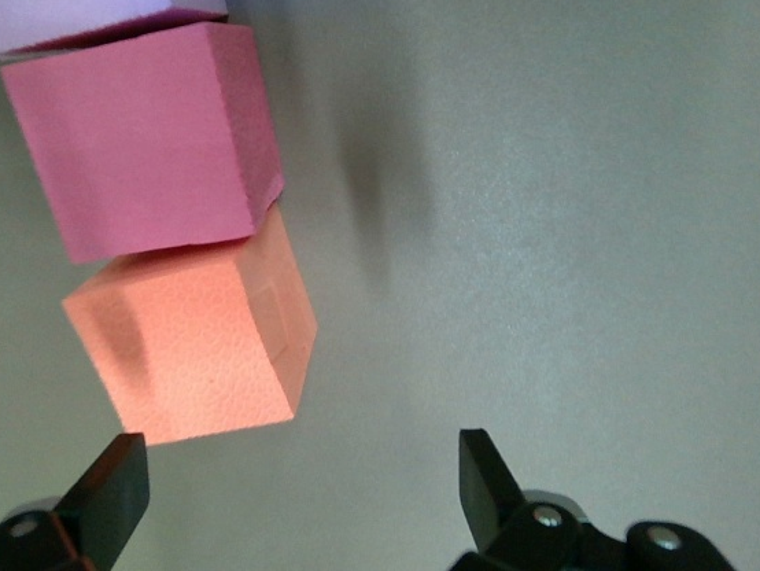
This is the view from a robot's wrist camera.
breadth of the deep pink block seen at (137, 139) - 8 cm
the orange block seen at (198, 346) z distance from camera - 16 cm
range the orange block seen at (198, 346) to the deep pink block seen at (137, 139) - 6 cm
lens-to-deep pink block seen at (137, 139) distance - 14 cm
